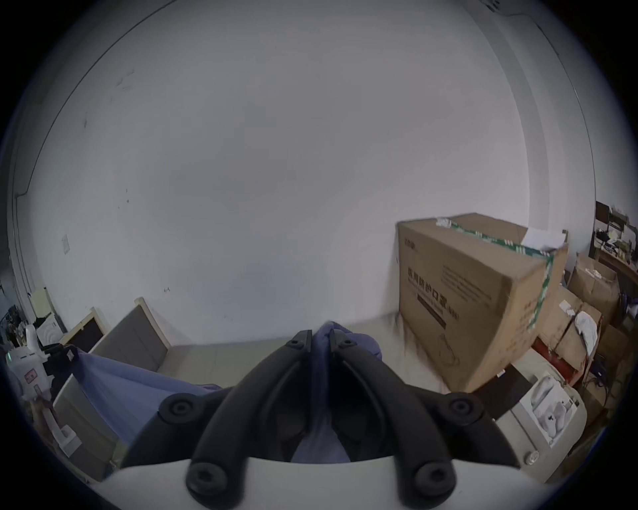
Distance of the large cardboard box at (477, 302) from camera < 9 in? No.
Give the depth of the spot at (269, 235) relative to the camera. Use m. Roughly 0.782 m.
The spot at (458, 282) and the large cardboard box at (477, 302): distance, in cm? Roughly 9.3 cm.
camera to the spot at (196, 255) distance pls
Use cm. Roughly 77.7 cm.
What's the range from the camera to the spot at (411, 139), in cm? Roughly 67.3 cm.
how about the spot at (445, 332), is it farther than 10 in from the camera Yes.
